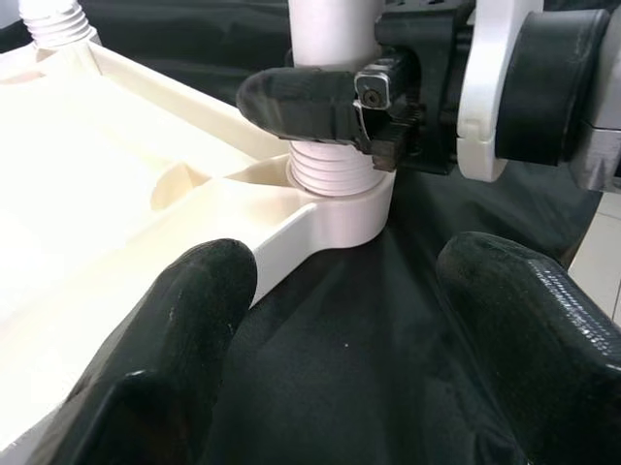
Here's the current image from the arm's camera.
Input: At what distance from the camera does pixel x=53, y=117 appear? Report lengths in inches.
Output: 11 in
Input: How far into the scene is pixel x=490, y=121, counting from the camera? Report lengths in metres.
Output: 0.12 m
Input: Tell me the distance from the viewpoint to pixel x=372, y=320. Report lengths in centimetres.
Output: 19 cm
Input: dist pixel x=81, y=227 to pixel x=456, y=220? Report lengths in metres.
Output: 0.20 m
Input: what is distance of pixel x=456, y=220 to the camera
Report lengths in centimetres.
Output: 23 cm
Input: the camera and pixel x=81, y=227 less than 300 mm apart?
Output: yep
